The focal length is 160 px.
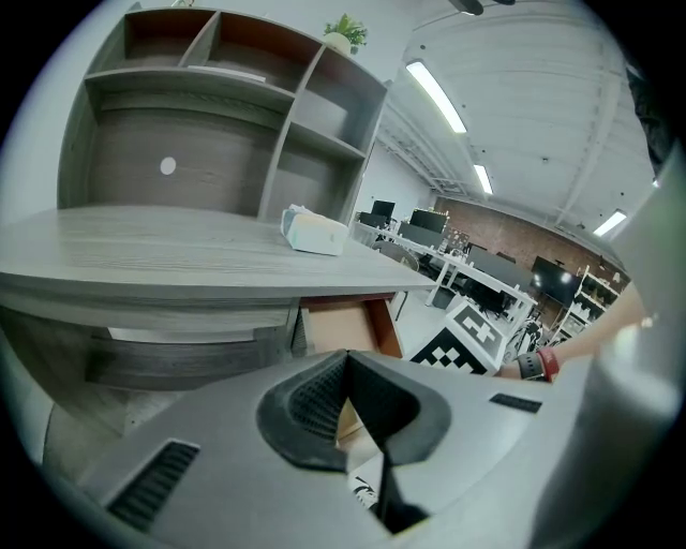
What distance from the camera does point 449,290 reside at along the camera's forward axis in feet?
6.987

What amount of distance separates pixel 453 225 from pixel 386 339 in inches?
199.16

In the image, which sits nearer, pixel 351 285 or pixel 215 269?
pixel 215 269

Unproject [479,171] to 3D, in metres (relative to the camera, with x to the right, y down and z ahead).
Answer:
(2.397, -1.797, 2.048)

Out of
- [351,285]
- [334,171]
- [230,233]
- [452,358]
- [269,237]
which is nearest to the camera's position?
[452,358]

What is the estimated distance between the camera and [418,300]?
2.167 metres

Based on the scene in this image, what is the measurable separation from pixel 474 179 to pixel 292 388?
4.739 meters

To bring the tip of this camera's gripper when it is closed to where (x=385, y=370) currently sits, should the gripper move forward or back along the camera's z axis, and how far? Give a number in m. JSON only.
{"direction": "back", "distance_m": 0.032}

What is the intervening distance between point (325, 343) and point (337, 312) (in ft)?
0.218

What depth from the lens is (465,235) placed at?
1898mm

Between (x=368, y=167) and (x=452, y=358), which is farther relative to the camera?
(x=368, y=167)

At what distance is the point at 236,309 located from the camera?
15.8 centimetres

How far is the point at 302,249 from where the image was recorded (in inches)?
9.33

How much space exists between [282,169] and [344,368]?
1.766 feet

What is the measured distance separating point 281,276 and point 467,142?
3.508 m

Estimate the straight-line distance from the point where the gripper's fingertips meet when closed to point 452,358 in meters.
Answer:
0.091

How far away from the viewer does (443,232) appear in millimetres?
1974

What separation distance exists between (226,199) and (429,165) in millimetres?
4408

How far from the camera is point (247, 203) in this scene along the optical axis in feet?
1.381

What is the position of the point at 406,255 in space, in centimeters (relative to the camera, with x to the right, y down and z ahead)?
(68.8, -19.0, 166.6)

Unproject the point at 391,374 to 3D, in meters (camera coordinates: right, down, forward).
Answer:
(0.025, 0.052, 0.073)

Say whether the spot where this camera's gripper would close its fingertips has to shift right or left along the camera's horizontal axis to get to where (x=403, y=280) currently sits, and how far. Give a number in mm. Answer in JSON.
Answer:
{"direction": "right", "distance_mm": 96}

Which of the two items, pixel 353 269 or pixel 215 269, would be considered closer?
pixel 215 269

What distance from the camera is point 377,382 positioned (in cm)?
7.6

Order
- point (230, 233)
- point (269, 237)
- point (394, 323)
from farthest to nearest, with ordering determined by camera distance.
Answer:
point (394, 323) > point (269, 237) > point (230, 233)

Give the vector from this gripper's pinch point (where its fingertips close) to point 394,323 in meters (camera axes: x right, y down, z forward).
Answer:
(0.094, 0.044, 0.191)

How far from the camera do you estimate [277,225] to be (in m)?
0.387
